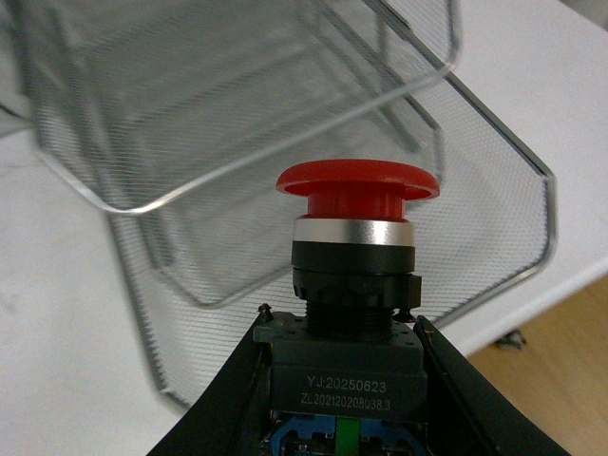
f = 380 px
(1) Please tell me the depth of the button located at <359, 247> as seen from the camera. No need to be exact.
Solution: Roughly 80 millimetres from the viewpoint.
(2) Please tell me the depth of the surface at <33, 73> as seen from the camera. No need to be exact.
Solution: Roughly 245 millimetres from the viewpoint.
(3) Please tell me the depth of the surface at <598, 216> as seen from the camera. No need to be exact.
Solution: Roughly 346 millimetres from the viewpoint.
